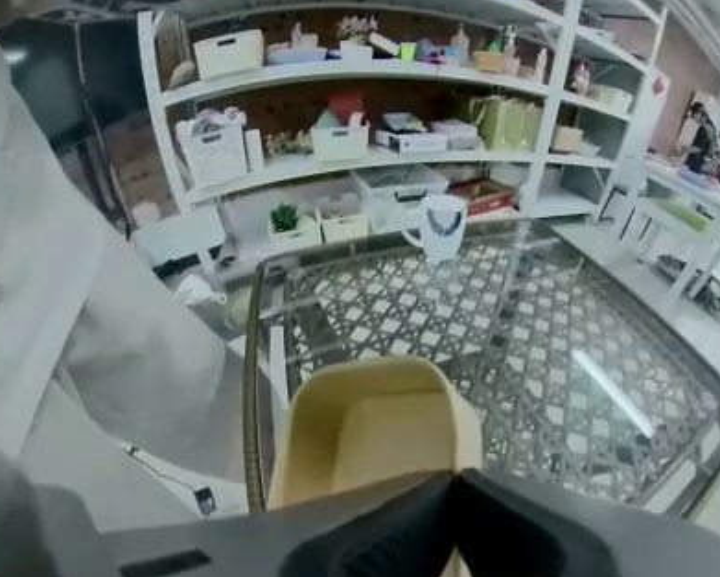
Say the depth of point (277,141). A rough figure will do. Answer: 5 ft
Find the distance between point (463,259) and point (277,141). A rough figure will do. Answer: 5 ft
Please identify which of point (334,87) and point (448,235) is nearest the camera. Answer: Point (448,235)
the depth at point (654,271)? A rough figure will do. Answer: 4 ft
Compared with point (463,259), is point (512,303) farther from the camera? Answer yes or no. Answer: No
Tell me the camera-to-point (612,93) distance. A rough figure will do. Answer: 4 ft
